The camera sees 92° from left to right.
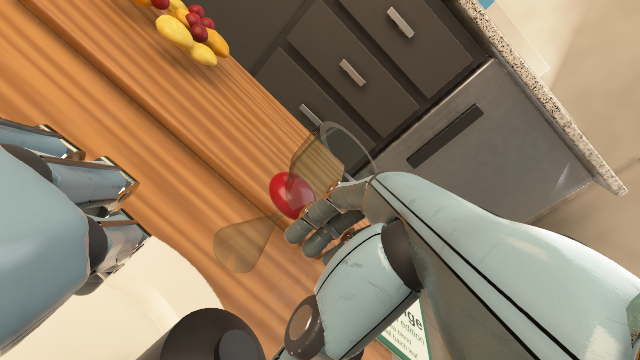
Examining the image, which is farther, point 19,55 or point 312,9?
point 312,9

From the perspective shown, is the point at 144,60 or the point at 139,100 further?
the point at 144,60

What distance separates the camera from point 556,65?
2.27 m

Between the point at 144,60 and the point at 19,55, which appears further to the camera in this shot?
the point at 144,60

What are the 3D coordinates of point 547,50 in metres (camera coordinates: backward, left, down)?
(-2.246, -1.642, -0.935)

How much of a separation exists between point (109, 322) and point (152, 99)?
440 millimetres

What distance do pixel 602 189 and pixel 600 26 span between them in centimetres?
123.5

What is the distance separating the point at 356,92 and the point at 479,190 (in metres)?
1.03

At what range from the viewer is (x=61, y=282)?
0.211ft

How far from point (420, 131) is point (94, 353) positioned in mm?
1881

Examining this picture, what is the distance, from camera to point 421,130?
6.319 ft

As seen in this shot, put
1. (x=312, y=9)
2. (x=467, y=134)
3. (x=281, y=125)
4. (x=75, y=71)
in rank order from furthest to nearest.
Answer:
(x=467, y=134)
(x=312, y=9)
(x=281, y=125)
(x=75, y=71)

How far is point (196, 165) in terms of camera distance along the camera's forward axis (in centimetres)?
64.5

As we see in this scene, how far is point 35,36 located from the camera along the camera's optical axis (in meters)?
0.56

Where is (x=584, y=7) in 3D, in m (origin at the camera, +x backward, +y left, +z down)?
(-2.112, -1.796, -1.171)

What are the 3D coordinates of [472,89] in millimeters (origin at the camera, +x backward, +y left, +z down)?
(-1787, -876, -520)

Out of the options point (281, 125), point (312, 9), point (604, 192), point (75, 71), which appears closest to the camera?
point (75, 71)

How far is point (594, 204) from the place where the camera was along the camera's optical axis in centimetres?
245.9

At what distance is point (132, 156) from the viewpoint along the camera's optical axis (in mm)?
542

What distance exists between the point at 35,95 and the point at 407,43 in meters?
1.64

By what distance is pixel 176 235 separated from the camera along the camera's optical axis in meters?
0.50

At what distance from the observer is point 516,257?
64 mm

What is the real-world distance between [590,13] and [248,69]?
7.682 feet
